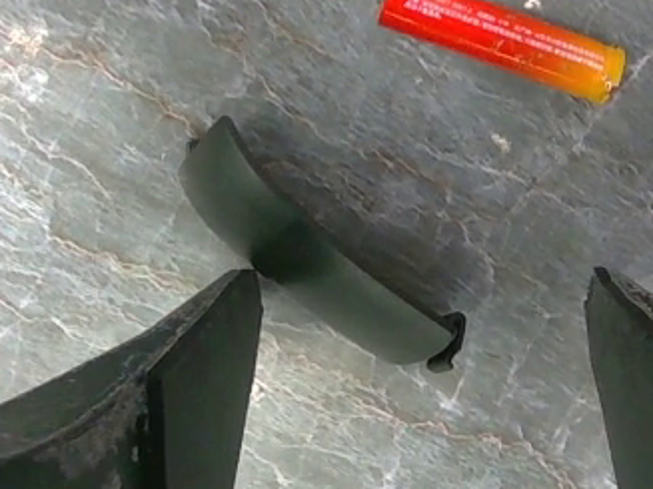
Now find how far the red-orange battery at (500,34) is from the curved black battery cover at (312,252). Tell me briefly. Just about 5.0 centimetres.
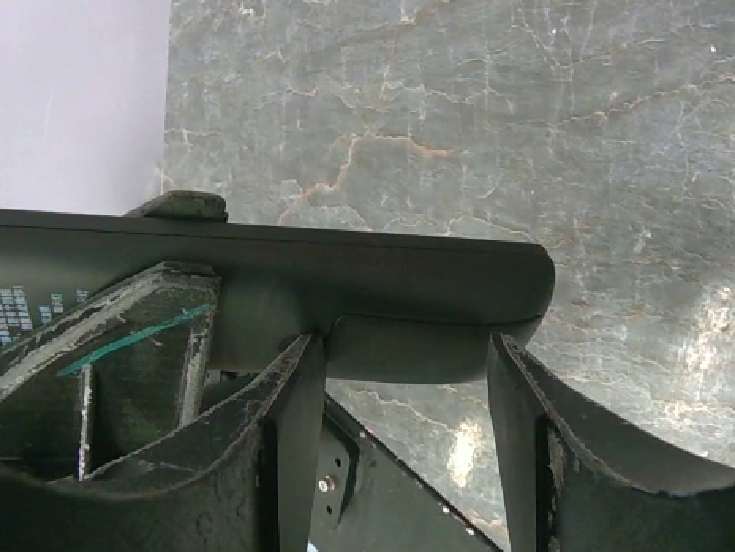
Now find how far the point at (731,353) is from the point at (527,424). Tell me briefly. Just about 15.9 centimetres.
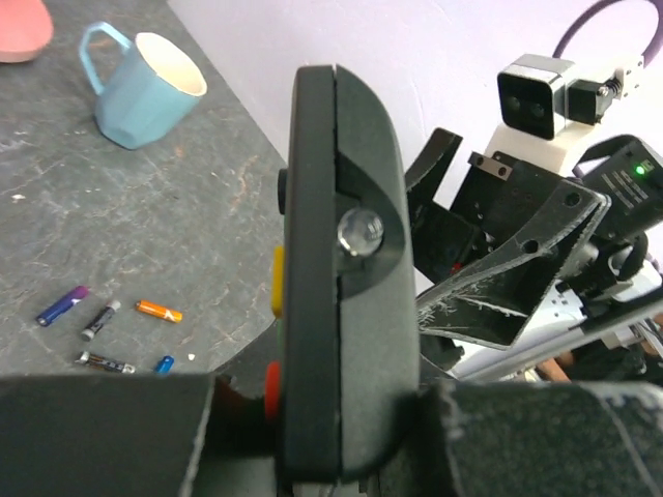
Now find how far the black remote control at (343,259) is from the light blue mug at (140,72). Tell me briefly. Just about 43.4 centimetres.
